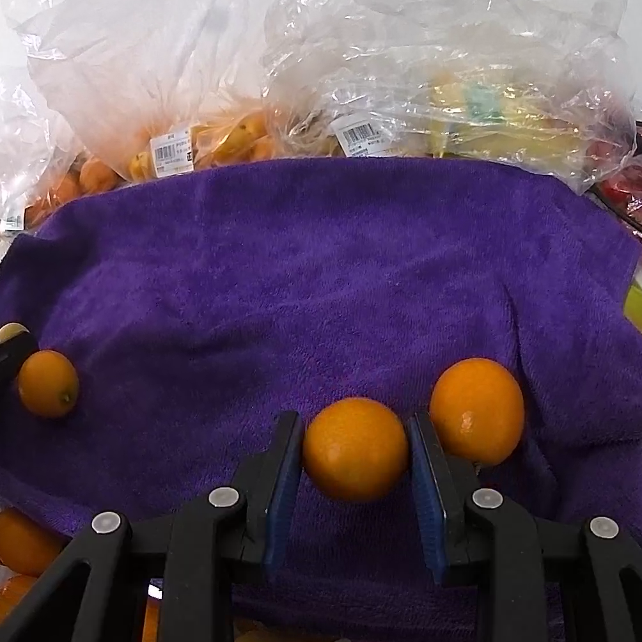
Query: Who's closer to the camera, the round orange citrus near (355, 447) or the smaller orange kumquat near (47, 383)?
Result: The round orange citrus.
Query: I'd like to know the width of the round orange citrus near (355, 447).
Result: 3 centimetres.
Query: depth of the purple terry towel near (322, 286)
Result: 19 centimetres.
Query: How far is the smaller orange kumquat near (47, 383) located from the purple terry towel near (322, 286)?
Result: 14 centimetres.
